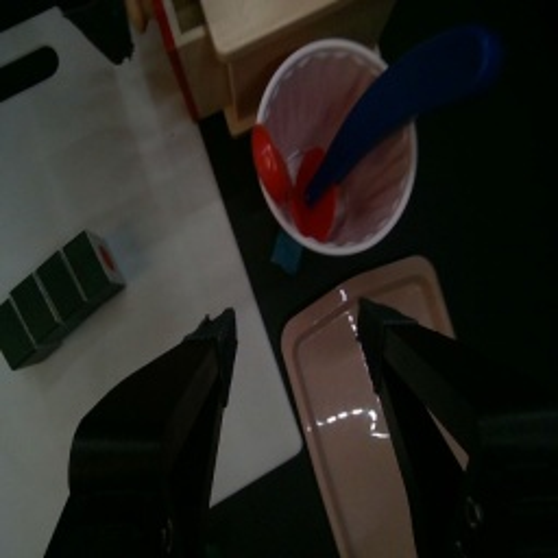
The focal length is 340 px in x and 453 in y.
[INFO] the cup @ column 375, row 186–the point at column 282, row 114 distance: 0.085 metres
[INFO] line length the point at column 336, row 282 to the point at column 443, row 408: 0.245 metres
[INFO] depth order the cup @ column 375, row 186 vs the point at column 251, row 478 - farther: The point at column 251, row 478
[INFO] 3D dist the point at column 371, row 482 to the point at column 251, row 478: 0.114 metres
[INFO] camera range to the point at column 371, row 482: 0.323 metres
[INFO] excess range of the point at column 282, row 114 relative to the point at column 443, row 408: 0.183 metres
